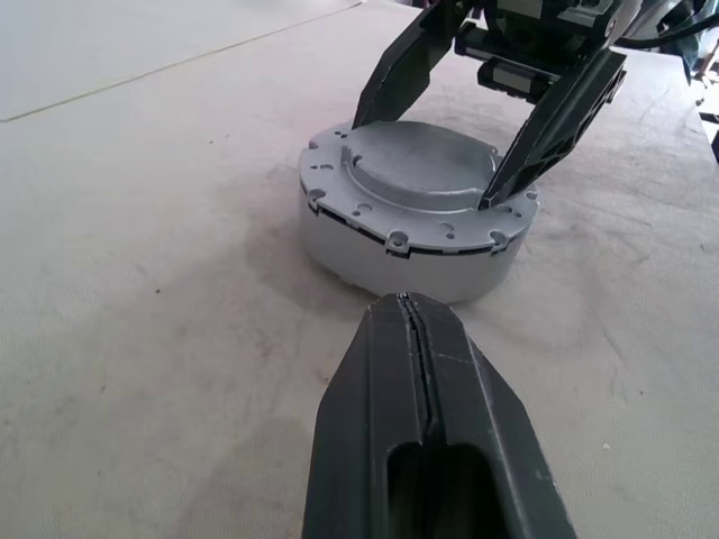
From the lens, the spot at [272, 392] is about 13 cm away.
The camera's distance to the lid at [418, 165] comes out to 17 cm.
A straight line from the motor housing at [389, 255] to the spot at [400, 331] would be 8 cm long.
